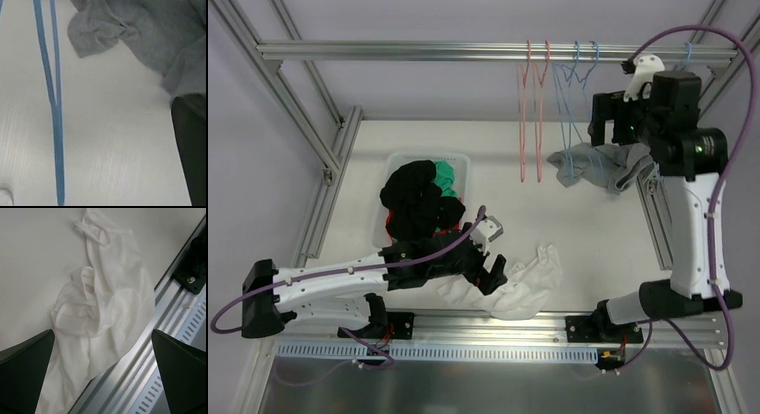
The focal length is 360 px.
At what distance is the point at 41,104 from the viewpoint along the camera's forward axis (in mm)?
546

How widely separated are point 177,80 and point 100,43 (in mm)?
131

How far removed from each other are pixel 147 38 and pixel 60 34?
13.6cm

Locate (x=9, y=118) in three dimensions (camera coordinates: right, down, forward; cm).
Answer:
(-14.2, 2.3, 53.9)

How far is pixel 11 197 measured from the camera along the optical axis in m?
0.53

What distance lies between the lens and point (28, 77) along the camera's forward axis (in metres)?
0.55

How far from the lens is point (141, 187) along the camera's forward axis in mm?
556

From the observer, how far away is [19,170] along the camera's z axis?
0.54 metres

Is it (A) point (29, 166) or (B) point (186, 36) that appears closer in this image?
(A) point (29, 166)

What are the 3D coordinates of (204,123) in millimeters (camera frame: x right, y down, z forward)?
(33, 6, 120)

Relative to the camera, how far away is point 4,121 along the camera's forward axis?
21.16 inches

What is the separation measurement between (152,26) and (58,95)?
0.18 m

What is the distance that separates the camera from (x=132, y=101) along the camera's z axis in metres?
0.56

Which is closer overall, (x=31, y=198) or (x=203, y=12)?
(x=31, y=198)

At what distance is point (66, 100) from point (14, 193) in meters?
0.16

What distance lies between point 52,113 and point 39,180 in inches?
3.94

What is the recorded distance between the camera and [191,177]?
13.5 centimetres

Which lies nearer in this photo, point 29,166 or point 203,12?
point 29,166

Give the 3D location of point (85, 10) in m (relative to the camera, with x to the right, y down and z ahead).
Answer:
(-0.027, -0.144, 0.543)

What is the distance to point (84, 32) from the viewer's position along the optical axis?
55.5cm

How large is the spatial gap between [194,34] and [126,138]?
0.20m
